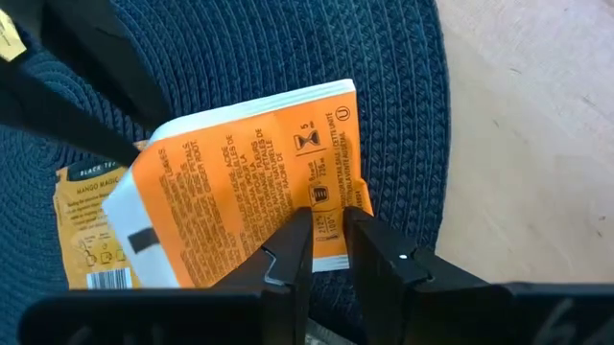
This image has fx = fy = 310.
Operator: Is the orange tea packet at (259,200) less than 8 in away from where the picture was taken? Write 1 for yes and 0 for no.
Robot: 1
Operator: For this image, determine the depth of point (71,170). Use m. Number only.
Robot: 0.144
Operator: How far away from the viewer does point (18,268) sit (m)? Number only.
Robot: 0.160
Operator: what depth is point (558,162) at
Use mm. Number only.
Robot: 89
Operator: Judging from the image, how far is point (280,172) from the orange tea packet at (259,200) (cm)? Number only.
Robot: 1.2
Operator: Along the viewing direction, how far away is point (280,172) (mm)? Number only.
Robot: 97
